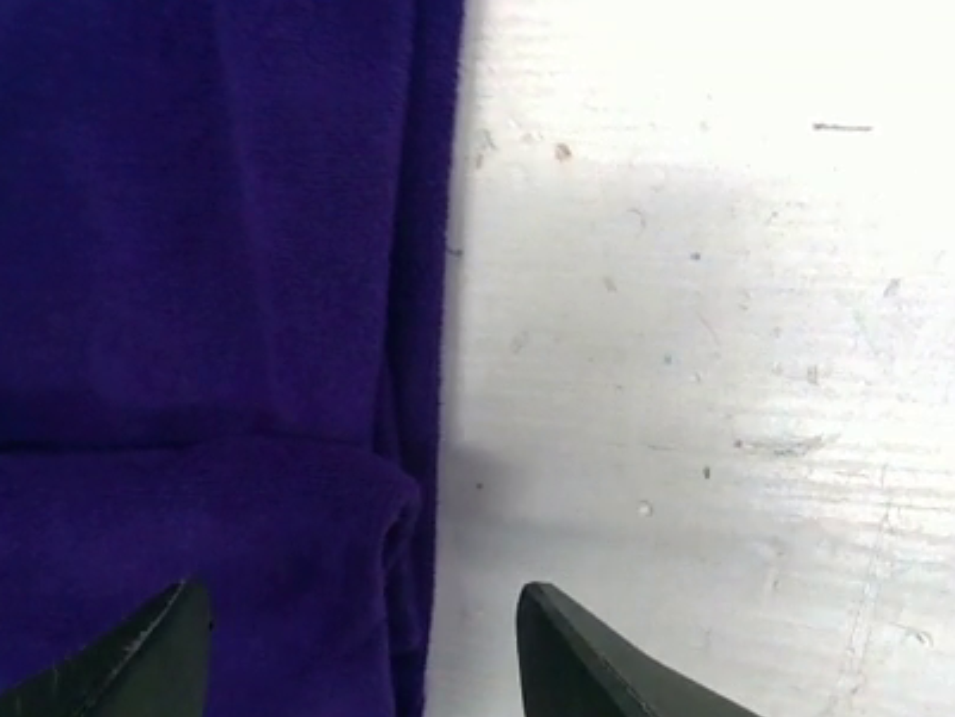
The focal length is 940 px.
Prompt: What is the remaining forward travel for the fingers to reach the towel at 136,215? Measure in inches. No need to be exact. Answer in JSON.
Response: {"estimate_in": 4}

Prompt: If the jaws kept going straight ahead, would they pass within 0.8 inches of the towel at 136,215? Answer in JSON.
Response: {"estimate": false}

